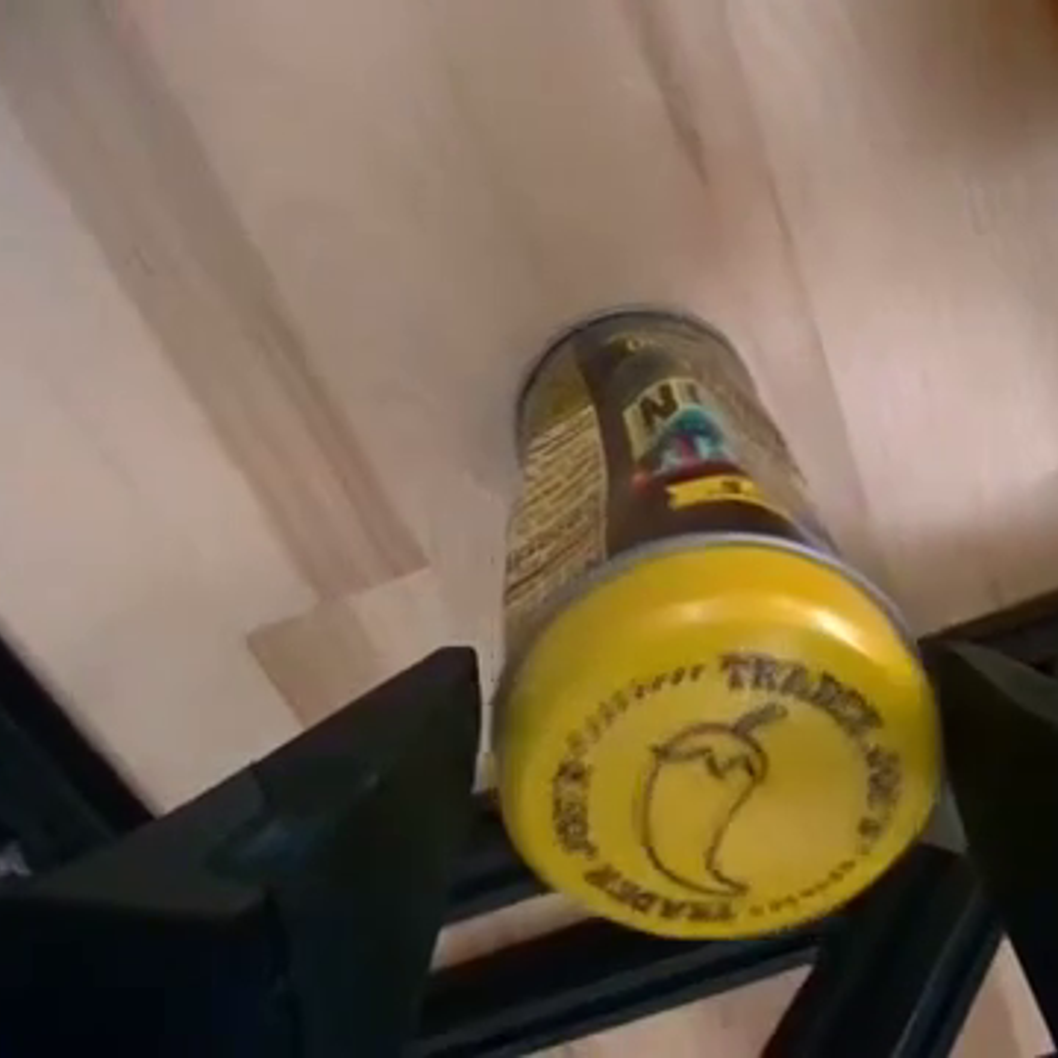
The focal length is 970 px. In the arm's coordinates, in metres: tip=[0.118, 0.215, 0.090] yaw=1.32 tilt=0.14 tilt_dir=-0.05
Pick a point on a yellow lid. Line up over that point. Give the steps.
Yellow lid: pixel (706, 780)
Where the gripper would land: (722, 689)
Offset right in the image ≈ -0.003 m
Offset up in the image ≈ 0.000 m
Image right, in the arm's axes = (cos(yaw), sin(yaw)) = (cos(1.32), sin(1.32)) = (0.248, 0.969)
Image up, in the arm's axes = (-sin(yaw), cos(yaw)) = (-0.969, 0.248)
Move = offset right × image right + offset up × image up = -0.003 × (0.248, 0.969) + 0.000 × (-0.969, 0.248) = (-0.001, -0.003) m
New position = tip + move = (0.118, 0.215) + (-0.001, -0.003) = (0.117, 0.212) m
Length of the move = √((-0.001)² + (-0.003)²) = 0.003 m
Lined up before the move (within 0.02 m)? 0.003 < 0.02, so yes
